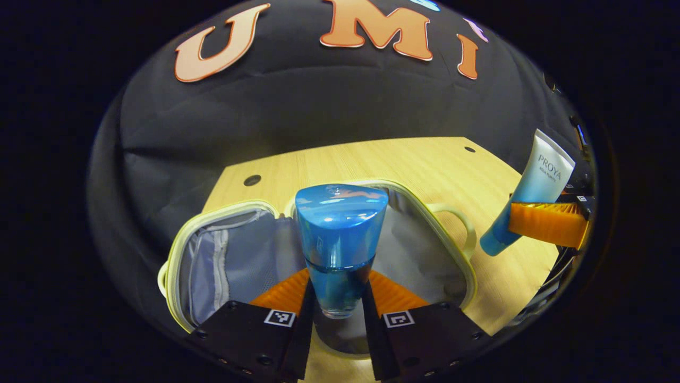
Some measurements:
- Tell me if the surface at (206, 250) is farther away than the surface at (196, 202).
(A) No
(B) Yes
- A
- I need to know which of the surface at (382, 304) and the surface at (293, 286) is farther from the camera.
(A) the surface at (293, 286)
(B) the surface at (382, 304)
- A
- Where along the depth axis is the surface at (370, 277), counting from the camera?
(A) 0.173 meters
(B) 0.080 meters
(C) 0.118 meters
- C
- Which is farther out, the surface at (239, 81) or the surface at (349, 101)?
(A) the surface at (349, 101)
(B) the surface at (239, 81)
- A
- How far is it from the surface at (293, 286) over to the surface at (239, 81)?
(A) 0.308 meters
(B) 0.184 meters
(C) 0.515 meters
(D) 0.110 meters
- C
